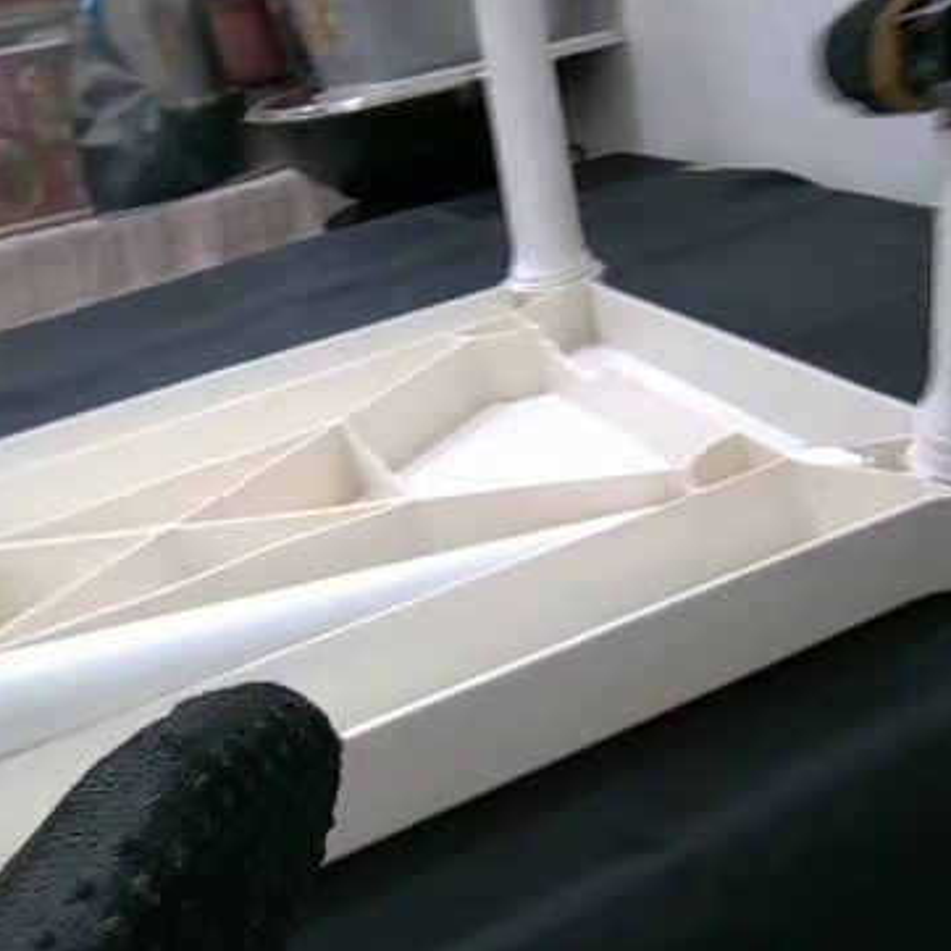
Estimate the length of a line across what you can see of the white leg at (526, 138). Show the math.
Actual size ≈ 3.3 cm
Edges: (495, 143), (565, 134)
Size in pixels = sqrt((565 - 495)^2 + (143 - 134)^2) = 71 px
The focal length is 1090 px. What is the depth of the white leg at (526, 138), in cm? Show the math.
Distance = focal length * actual size / size in pixels = 1090 * 3.3 / 71 = 50.7 cm
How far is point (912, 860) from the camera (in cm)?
23.7
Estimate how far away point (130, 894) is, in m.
0.06
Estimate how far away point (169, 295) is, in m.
0.77
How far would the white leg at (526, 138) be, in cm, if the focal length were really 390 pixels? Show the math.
Distance = focal length * actual size / size in pixels = 390 * 3.3 / 71 = 18.1 cm
